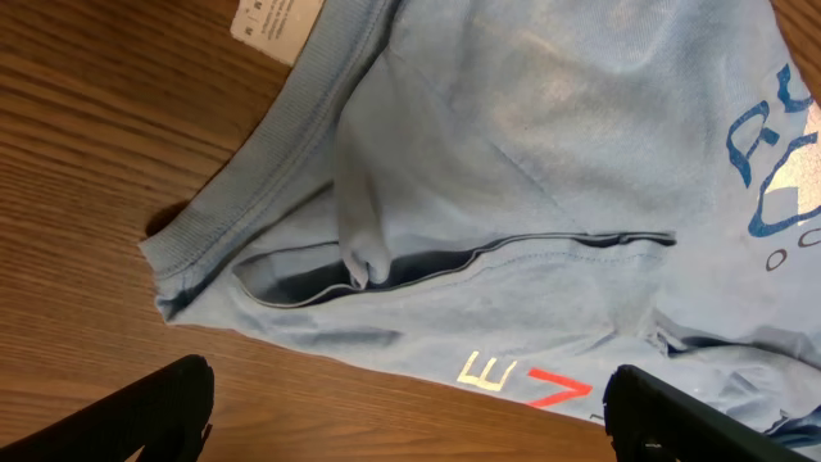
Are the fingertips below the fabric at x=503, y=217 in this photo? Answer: yep
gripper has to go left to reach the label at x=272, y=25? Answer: yep
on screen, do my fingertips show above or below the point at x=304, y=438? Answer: above
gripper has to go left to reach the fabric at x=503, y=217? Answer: nope
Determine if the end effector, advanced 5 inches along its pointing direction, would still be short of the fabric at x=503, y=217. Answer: nope
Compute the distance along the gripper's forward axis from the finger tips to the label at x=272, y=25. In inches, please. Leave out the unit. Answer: 3.3
